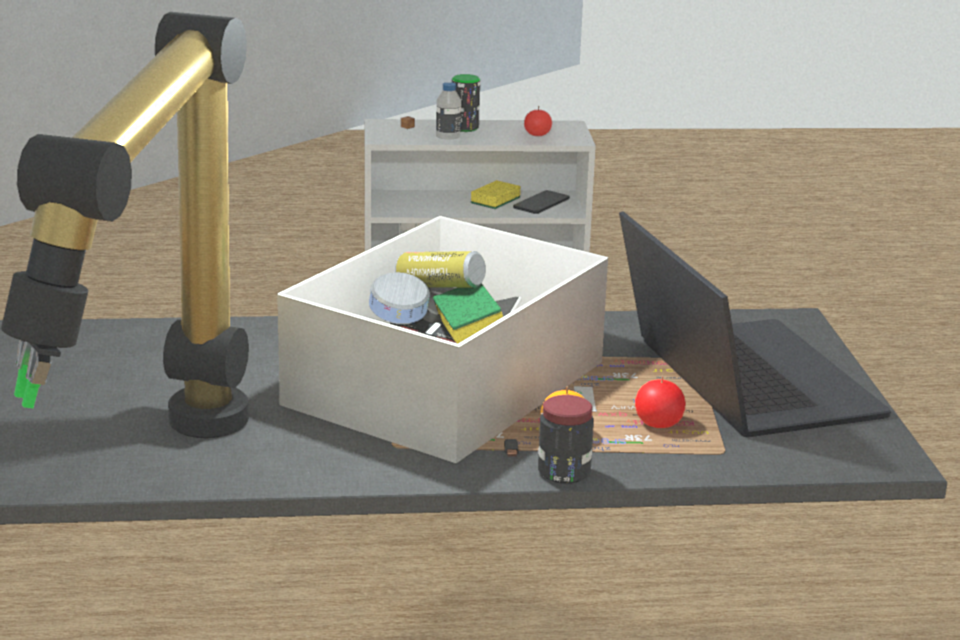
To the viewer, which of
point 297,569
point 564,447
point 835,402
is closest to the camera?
point 564,447

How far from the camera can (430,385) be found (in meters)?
2.223

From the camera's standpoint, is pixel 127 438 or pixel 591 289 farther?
pixel 591 289

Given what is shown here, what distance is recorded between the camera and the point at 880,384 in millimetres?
4760

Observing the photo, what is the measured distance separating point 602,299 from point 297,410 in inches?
19.09

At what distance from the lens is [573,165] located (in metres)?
4.028

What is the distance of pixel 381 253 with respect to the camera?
2.509 meters

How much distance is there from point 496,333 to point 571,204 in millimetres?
1742

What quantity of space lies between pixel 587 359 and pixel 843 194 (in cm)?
401.6

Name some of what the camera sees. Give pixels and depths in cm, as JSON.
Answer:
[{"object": "can", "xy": [444, 268], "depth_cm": 243.5}]

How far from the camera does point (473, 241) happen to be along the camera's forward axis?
8.554 ft

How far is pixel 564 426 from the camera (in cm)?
216.8

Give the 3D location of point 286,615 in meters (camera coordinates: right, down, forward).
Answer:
(-0.413, 0.631, 3.598)

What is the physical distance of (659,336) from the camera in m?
2.548

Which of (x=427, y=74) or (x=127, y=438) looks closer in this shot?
(x=127, y=438)

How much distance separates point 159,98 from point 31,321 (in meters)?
0.328

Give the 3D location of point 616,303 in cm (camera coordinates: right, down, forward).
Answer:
(42.6, -5.2, 525.8)

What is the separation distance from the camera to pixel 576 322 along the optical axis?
2.449 m
